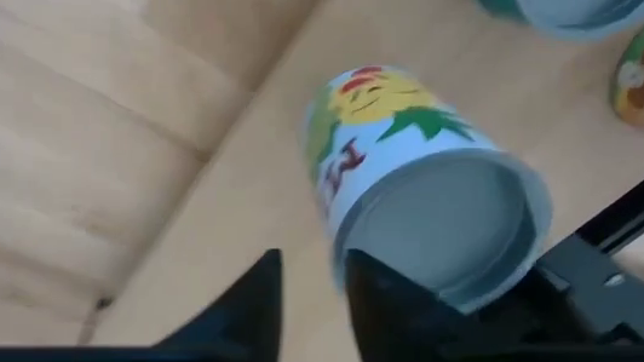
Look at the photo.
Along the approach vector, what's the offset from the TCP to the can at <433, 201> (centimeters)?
1.8 centimetres
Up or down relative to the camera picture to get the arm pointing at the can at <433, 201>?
Up
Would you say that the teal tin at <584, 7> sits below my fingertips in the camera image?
No
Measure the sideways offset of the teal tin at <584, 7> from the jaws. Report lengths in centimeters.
9.7 centimetres right
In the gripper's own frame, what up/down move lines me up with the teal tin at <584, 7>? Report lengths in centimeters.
7.0 centimetres up
